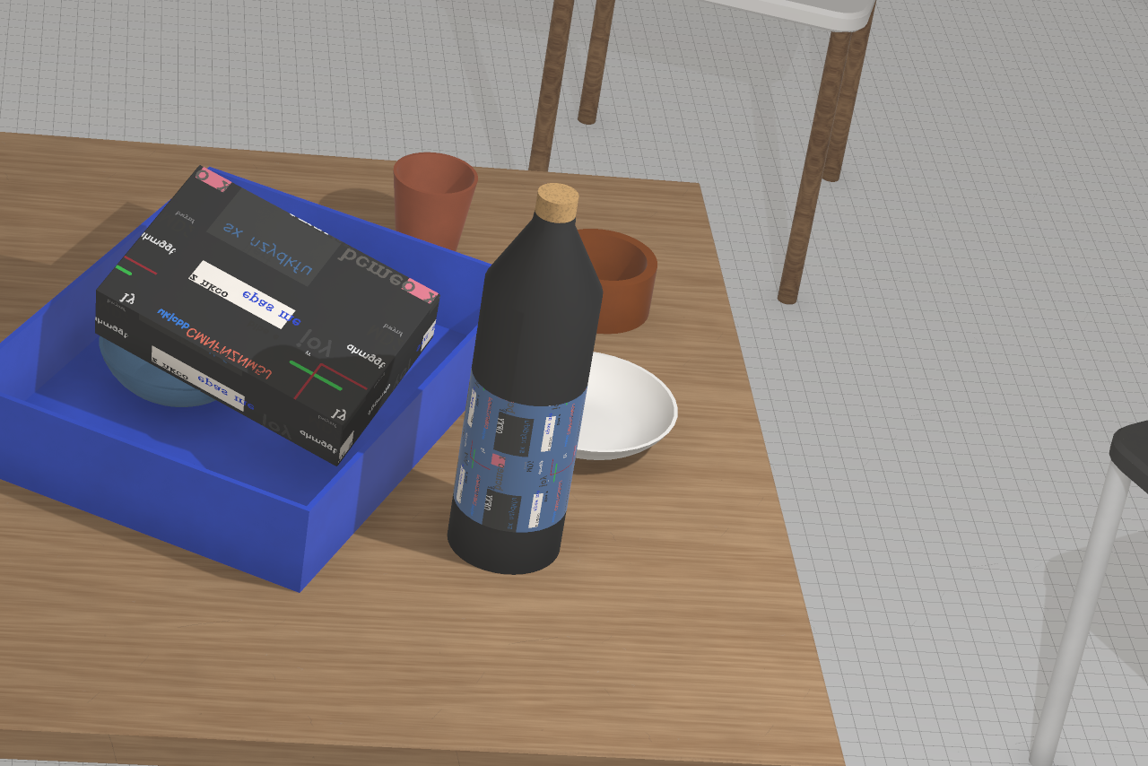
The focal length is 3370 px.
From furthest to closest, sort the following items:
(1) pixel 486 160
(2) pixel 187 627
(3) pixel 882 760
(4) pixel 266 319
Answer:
(1) pixel 486 160
(3) pixel 882 760
(4) pixel 266 319
(2) pixel 187 627

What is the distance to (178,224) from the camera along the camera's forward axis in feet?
8.728

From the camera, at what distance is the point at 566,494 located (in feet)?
8.398

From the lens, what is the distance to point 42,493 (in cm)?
257.0

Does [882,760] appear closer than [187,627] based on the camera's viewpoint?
No

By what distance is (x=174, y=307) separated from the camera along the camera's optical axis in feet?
8.583

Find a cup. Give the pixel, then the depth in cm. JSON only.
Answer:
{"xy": [433, 196], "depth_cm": 287.5}

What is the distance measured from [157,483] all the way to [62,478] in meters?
0.085

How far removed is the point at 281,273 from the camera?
264.8 centimetres

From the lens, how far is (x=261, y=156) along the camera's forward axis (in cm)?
304.8

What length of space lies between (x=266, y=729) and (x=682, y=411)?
1.848 ft

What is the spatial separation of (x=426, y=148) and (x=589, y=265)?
2546mm

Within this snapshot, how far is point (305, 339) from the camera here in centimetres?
261.6

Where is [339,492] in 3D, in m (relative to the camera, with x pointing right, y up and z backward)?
(-0.175, -0.082, -2.522)

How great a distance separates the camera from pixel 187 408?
8.825ft

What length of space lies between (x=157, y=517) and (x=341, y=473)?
0.144 metres

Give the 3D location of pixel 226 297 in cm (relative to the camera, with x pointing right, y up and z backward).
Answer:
(-27.1, 6.7, -262.8)

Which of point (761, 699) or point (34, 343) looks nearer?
point (761, 699)
